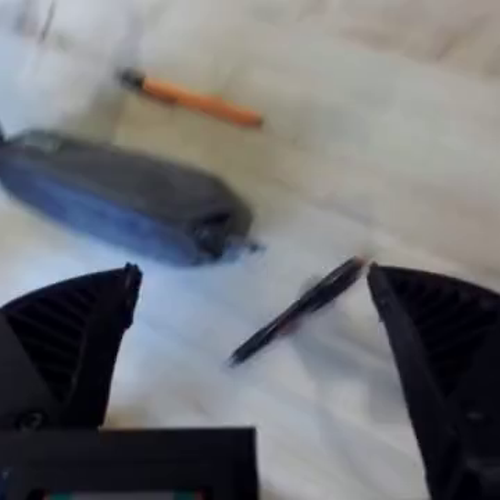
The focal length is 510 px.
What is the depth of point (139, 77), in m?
0.467
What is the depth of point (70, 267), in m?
0.476
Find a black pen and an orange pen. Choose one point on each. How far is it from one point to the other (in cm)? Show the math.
Black pen: pixel (335, 284), depth ≈ 39.2 cm
Orange pen: pixel (150, 85), depth ≈ 45.6 cm
Gap across the image ≈ 23.2 cm
Depth gap = 45.6 − 39.2 = 6.4 cm
Straight-line distance = √(gap across the image² + depth gap²) = √(23.2² + 6.4²) = 24.1 cm
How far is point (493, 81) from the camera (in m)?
0.377
